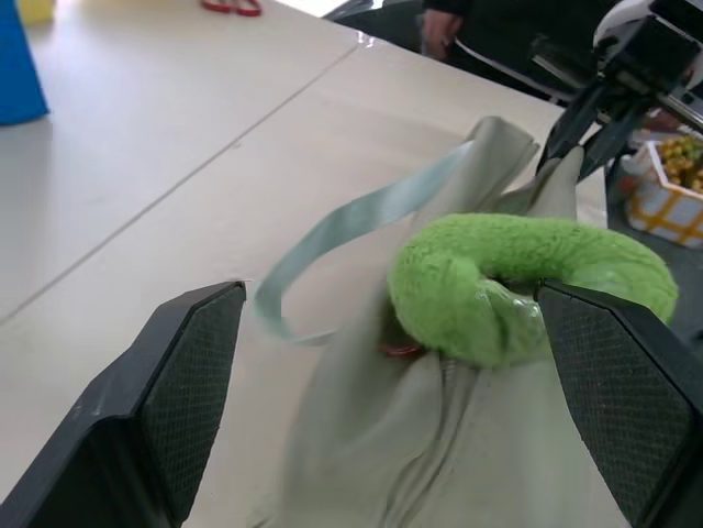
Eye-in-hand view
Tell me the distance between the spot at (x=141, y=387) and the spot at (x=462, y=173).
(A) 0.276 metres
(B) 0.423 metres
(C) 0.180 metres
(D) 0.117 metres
C
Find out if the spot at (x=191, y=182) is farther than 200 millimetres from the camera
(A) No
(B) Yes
B
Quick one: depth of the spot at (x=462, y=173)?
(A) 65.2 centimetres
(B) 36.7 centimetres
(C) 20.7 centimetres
C
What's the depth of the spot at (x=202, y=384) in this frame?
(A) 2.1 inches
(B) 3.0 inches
B
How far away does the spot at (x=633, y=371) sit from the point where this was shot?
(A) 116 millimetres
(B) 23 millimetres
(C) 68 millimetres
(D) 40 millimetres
C
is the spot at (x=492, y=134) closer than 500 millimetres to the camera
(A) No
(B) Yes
B
